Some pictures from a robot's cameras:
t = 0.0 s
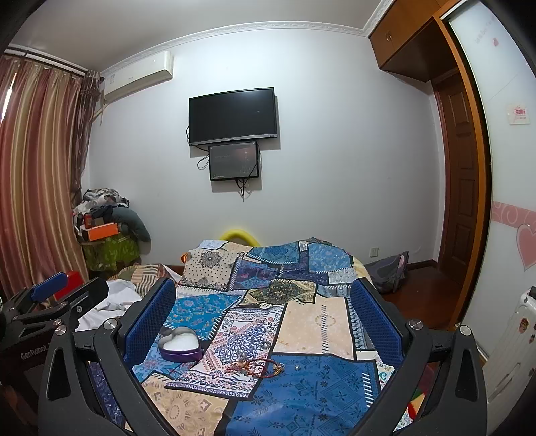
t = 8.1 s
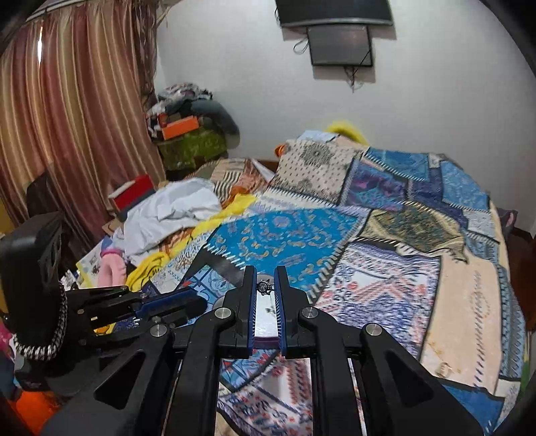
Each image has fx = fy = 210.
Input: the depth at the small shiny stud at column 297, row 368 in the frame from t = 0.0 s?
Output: 29 cm
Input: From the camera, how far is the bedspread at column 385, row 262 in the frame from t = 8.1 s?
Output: 28 cm
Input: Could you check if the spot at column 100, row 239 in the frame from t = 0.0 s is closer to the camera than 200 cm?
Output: Yes
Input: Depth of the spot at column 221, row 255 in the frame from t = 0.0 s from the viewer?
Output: 90 cm
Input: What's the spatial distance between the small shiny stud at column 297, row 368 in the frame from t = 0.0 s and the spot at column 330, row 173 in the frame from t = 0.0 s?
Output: 155 cm
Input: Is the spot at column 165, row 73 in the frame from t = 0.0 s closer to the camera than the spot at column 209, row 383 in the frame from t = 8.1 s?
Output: No
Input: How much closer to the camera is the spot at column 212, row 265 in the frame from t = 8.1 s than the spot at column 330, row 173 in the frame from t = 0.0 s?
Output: 127 cm
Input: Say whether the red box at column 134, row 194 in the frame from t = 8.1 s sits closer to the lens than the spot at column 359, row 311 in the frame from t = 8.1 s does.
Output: No
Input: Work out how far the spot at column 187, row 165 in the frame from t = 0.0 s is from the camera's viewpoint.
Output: 166 cm
